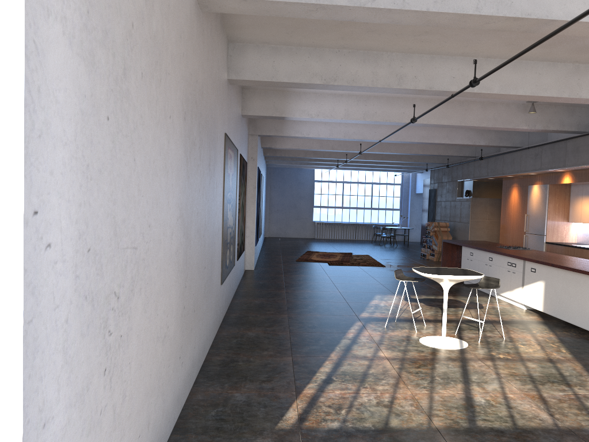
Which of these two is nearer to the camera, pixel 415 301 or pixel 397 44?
pixel 397 44

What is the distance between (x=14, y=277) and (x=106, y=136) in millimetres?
873

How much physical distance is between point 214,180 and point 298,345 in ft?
7.44

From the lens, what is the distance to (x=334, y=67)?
7246 mm

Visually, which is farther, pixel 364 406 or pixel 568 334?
pixel 568 334

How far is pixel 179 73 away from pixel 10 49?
2.37 metres

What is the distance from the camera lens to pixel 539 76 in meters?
7.49

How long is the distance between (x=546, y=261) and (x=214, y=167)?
558cm

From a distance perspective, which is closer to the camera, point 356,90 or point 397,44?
point 397,44

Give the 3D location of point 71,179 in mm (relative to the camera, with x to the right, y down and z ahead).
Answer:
(-875, -187, 1819)

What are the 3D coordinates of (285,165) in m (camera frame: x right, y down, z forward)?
(-1.50, -3.20, 24.45)

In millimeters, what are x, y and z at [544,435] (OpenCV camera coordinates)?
(1809, 1605, 4024)

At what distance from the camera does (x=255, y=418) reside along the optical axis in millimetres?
4145

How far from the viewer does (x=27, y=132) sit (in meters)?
1.49

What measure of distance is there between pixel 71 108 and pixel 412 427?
3454 millimetres

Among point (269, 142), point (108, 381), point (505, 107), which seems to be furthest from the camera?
point (269, 142)

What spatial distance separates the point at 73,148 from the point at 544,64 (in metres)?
7.38

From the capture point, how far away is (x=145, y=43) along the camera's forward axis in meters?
2.76

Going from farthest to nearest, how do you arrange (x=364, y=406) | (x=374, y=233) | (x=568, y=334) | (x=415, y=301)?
(x=374, y=233) > (x=415, y=301) > (x=568, y=334) > (x=364, y=406)

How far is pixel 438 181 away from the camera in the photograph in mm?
19300

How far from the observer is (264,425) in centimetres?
402

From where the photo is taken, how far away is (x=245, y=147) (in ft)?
38.6

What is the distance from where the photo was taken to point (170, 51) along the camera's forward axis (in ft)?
11.1
